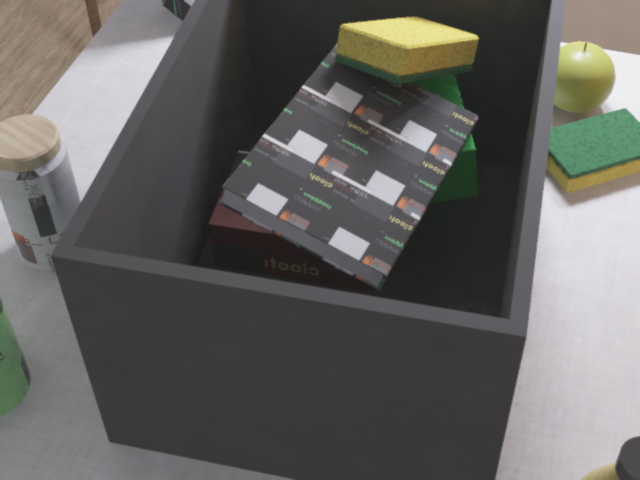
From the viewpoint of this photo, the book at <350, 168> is 74.7 cm away.
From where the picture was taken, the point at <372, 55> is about 78.7 cm away.
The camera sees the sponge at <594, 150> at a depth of 98.4 cm.
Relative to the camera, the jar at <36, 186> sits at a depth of 83.6 cm.
